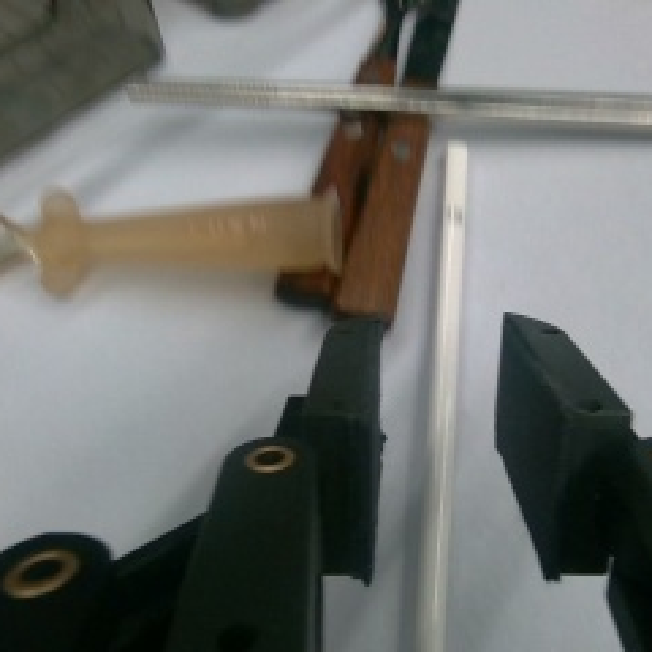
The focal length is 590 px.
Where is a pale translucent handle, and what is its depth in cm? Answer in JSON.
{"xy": [278, 234], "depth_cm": 14.4}
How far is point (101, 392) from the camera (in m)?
0.15
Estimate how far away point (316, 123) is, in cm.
20.0
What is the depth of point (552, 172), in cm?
19.6
